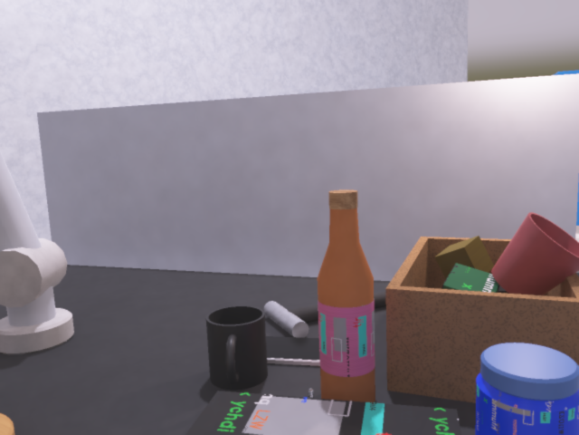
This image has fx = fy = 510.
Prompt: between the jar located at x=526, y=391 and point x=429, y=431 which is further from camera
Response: Point x=429, y=431

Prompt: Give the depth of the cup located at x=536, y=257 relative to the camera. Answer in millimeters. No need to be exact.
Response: 569 mm

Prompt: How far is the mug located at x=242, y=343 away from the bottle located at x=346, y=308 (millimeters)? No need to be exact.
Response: 142 mm

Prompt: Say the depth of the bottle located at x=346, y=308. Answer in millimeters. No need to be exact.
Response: 517 mm

